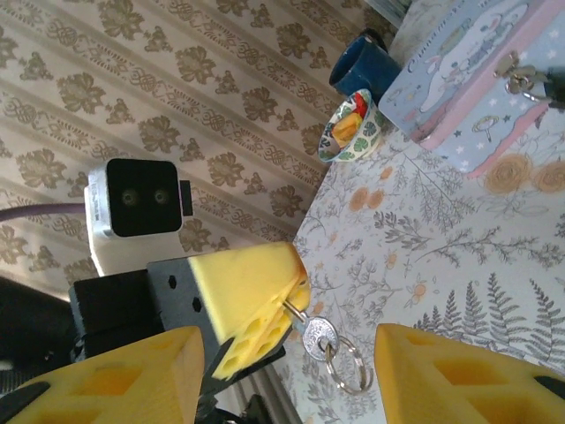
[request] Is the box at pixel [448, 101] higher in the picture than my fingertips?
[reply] yes
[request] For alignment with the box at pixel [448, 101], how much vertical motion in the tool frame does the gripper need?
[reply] 3.3 cm up
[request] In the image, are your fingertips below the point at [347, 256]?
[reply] yes
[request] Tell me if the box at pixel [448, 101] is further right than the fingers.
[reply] yes
